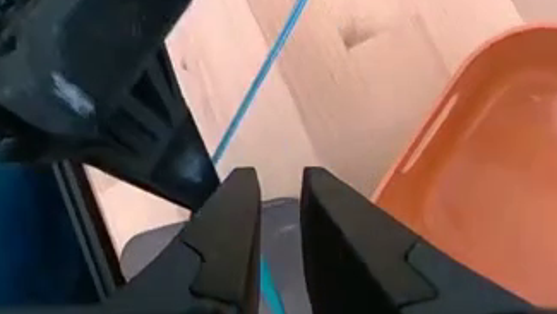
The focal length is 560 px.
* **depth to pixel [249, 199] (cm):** 9.1
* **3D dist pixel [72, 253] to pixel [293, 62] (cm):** 35.8
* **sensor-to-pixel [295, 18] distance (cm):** 36.6
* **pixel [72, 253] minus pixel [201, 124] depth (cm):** 18.7
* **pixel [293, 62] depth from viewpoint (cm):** 37.0
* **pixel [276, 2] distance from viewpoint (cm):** 37.0
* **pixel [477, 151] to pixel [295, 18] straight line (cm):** 13.9
